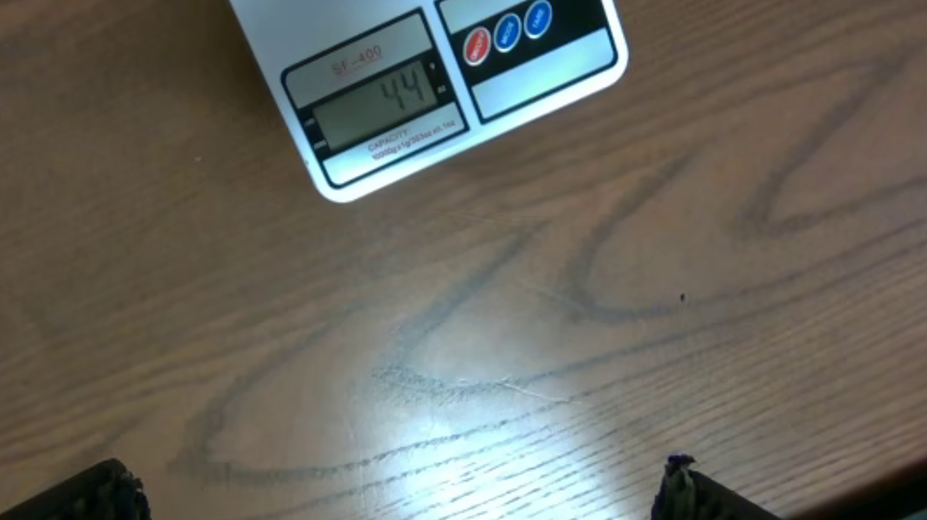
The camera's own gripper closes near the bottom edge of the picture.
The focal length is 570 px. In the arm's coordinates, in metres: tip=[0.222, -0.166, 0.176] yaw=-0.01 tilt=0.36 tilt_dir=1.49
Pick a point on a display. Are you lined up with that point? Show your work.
Display: pixel (393, 98)
Where the gripper would land: (391, 335)
Offset right in the image ~ 0.000 m
Offset up in the image ~ 0.109 m
Image right, in the arm's axes = (cos(yaw), sin(yaw)) = (cos(-0.01), sin(-0.01)) = (1.000, -0.010)
Image up, in the arm's axes = (-sin(yaw), cos(yaw)) = (0.010, 1.000)
Move = offset right * image right + offset up * image up = 0.000 * (1.000, -0.010) + 0.109 * (0.010, 1.000) = (0.001, 0.109) m
Goal = tip + move = (0.222, -0.166) + (0.001, 0.109) = (0.223, -0.057) m
Distance to move = sqrt(0.001**2 + 0.109**2) = 0.109 m
Lined up (within 0.02 m)? 0.109 >= 0.02, so no
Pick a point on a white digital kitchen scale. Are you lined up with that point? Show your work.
White digital kitchen scale: pixel (409, 68)
Where the gripper would land: (391, 335)
Offset right in the image ~ 0.007 m
Offset up in the image ~ 0.121 m
Image right, in the arm's axes = (cos(yaw), sin(yaw)) = (cos(-0.01), sin(-0.01)) = (1.000, -0.010)
Image up, in the arm's axes = (-sin(yaw), cos(yaw)) = (0.010, 1.000)
Move = offset right * image right + offset up * image up = 0.007 * (1.000, -0.010) + 0.121 * (0.010, 1.000) = (0.008, 0.121) m
Goal = tip + move = (0.222, -0.166) + (0.008, 0.121) = (0.230, -0.045) m
Distance to move = sqrt(0.008**2 + 0.121**2) = 0.121 m
Lined up (within 0.02 m)? 0.121 >= 0.02, so no
